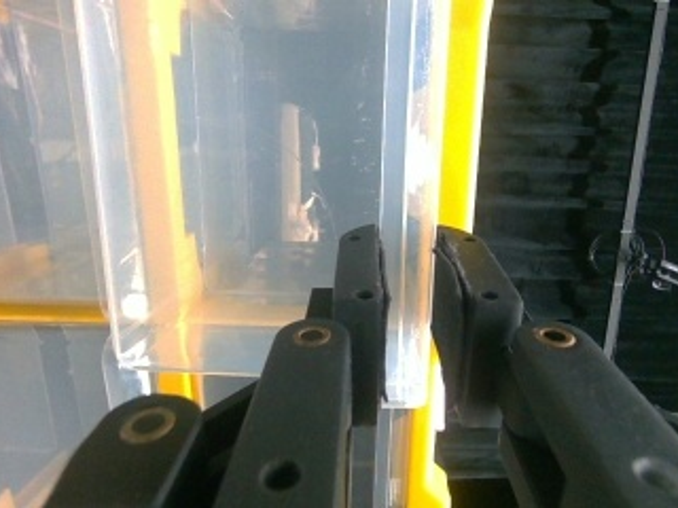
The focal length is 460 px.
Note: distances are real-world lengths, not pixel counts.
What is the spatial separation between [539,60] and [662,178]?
2.288 ft

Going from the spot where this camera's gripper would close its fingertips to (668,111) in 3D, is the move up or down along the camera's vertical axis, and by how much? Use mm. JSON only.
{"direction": "up", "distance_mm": 577}

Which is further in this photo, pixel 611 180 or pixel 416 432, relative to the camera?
pixel 611 180

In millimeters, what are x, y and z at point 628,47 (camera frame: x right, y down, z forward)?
(1123, -803, 1705)

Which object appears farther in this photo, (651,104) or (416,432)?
(651,104)

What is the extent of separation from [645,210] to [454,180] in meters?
2.069

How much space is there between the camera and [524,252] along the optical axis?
5.986 feet

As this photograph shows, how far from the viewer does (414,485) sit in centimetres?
17.4

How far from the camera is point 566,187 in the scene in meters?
1.782

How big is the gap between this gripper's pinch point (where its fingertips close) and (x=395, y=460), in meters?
0.092

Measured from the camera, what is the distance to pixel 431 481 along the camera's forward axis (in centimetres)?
17.3

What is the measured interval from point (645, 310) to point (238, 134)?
2.129 meters

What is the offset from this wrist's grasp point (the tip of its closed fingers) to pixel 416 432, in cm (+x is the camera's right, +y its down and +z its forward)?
(1.2, 5.8, 5.7)

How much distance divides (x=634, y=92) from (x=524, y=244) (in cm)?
73.1

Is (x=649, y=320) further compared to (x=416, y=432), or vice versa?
(x=649, y=320)

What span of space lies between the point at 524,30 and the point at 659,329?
133.9cm

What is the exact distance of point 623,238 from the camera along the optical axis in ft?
5.869

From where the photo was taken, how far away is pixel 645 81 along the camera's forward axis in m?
1.719

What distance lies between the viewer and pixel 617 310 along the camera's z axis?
1.827m

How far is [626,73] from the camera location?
1.717 metres

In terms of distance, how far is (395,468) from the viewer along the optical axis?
0.568 feet

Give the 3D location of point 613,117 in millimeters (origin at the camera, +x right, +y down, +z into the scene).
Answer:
(1082, -540, 1738)

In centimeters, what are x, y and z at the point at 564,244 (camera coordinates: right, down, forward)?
(92.2, -3.9, 181.6)

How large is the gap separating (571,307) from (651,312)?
337 millimetres
